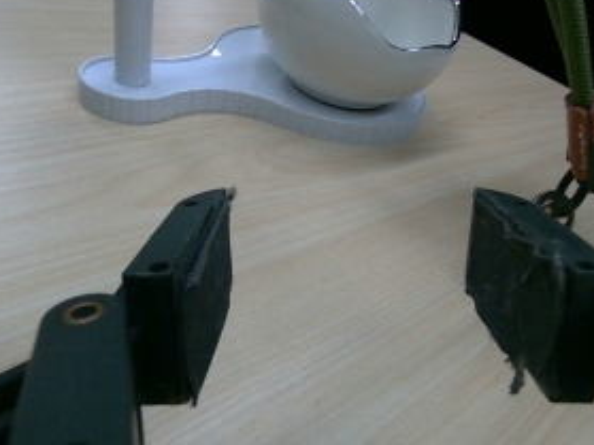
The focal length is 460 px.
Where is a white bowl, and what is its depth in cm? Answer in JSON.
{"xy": [356, 15], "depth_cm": 24.7}
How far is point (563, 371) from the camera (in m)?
0.072
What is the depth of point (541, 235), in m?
0.079
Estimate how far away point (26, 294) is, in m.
0.160
